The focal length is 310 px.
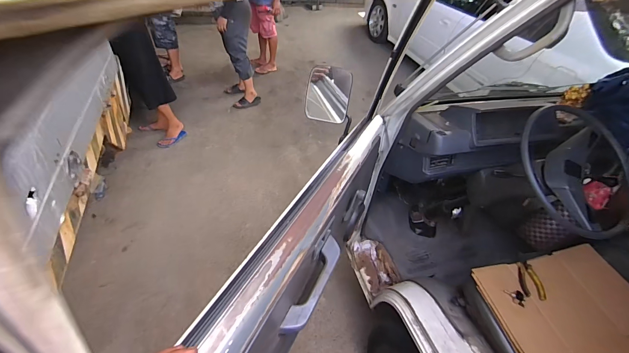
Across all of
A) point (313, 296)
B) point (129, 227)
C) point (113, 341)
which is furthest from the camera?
point (129, 227)

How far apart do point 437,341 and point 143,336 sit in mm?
1296

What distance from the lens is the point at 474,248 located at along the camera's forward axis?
5.113ft

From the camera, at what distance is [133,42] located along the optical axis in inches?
76.54

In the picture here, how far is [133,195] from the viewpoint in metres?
2.148

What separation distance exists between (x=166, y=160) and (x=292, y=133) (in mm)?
1030

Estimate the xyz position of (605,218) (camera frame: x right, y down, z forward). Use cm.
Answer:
(134.9, 19.3, 144.2)

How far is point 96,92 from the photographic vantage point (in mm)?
1174

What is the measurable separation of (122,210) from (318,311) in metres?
1.427

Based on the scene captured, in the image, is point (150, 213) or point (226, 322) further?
point (150, 213)

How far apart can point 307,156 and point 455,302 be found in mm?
1660

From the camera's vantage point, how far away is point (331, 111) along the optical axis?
1135 mm

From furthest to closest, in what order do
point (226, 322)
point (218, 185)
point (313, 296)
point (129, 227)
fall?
point (218, 185) → point (129, 227) → point (313, 296) → point (226, 322)

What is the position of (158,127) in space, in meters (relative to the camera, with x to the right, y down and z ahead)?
(-1.300, -0.406, 2.601)

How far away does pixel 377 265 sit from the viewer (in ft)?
4.856

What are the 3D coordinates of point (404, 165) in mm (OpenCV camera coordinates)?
(334, -42, 1159)

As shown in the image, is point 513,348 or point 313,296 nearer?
point 313,296

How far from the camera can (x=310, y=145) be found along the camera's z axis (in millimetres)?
2588

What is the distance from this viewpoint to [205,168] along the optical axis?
2.357 metres

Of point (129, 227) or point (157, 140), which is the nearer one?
point (129, 227)

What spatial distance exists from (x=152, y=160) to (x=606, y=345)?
2622 mm

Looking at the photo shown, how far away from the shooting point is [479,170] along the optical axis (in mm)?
1120

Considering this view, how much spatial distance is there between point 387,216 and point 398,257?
0.210 m
